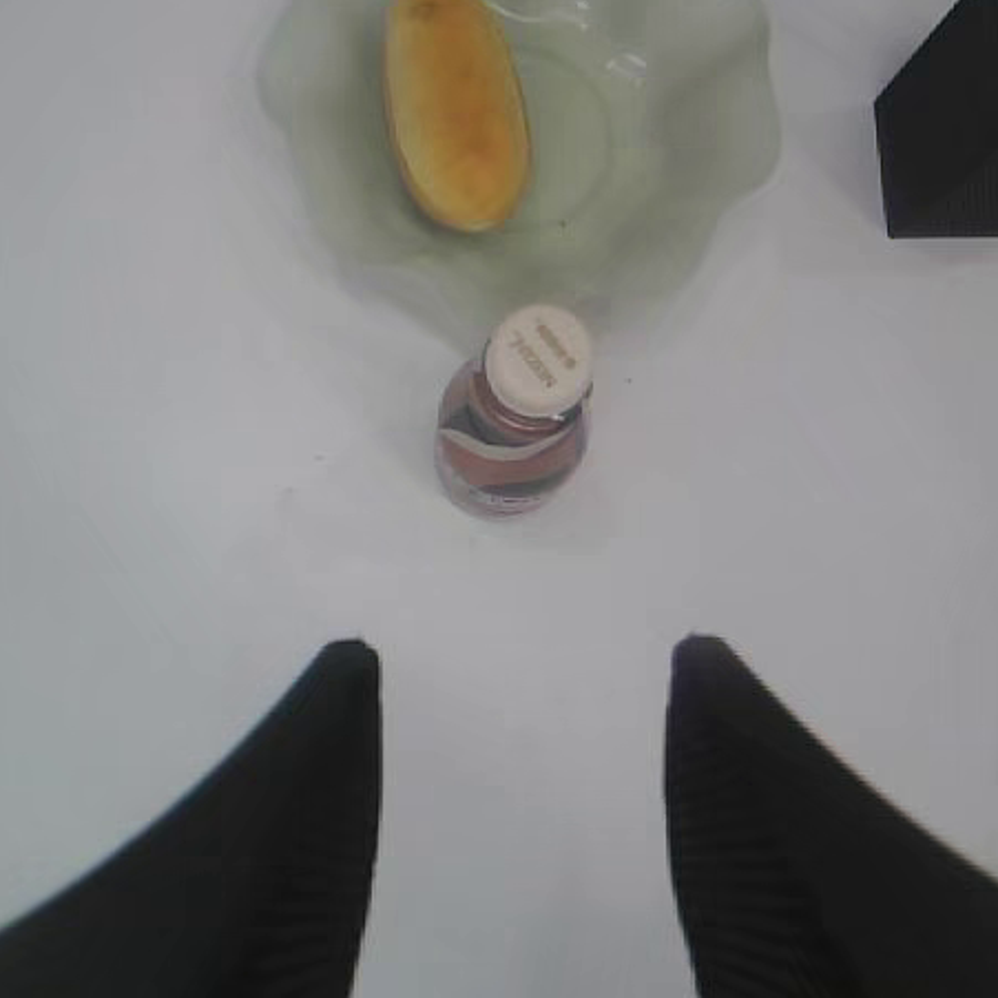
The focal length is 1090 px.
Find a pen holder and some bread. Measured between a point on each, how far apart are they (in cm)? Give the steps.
Pen holder: pixel (974, 169), depth ≈ 44.6 cm
Bread: pixel (456, 122), depth ≈ 43.9 cm
Offset in the image plane ≈ 21.1 cm
Depth offset = 44.6 - 43.9 = 0.7 cm
Total distance = √(offset in the image plane² + depth offset²) = √(21.1² + 0.7²) = 21.1 cm
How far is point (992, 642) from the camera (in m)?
0.477
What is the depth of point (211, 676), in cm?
44.7
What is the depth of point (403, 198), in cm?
48.3
